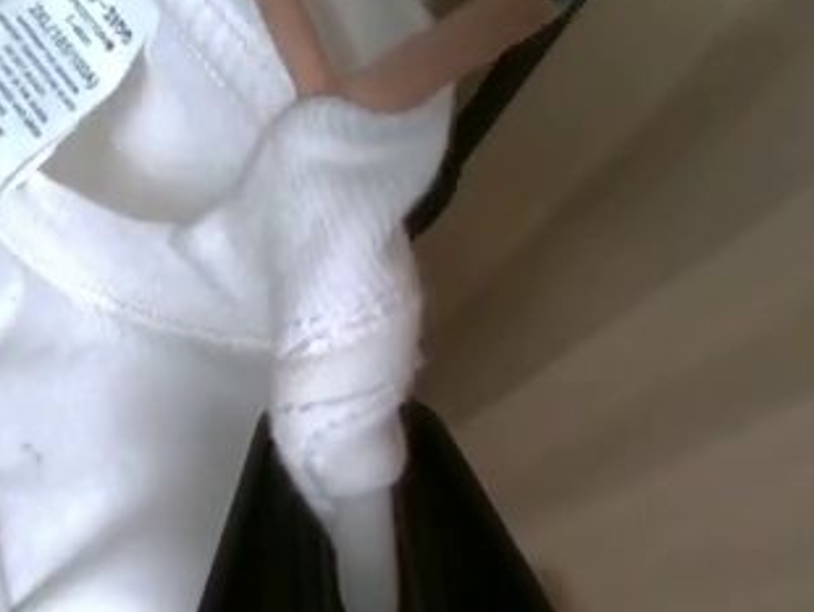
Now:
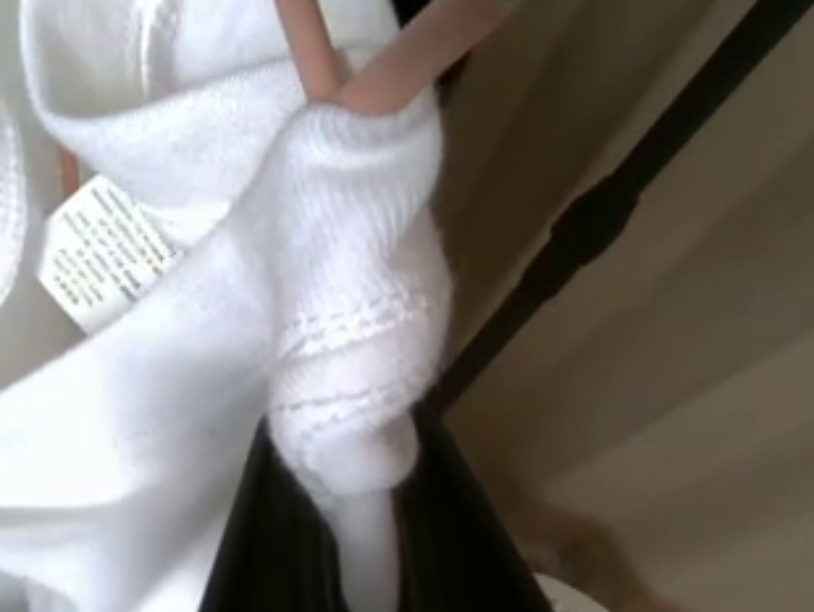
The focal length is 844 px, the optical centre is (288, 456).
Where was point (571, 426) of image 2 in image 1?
[443, 392]
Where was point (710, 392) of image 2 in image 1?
[563, 357]
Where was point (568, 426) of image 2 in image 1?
[441, 392]
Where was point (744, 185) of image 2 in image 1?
[583, 162]
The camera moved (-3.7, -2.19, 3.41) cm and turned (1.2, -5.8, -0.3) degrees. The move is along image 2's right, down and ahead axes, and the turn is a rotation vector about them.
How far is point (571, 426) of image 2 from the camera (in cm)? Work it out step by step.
In image 1: (443, 392)
Lens distortion: small
With the camera's turn undone = (443, 392) rotated by (-1.2, 5.8, 0.3) degrees = (533, 409)
Disparity in x = 533 − 571 = -38 px
Pixels from centre = 533 − 288 = 245 px
Depth = (focal length × move right − pixels from centre × move ahead) ÷ disparity = (844 × (-3.7) − 245 × 3.41) ÷ (-38) = (-3122.8 − 835.45) ÷ (-38) = -3958.25 ÷ (-38) = 104.2 cm
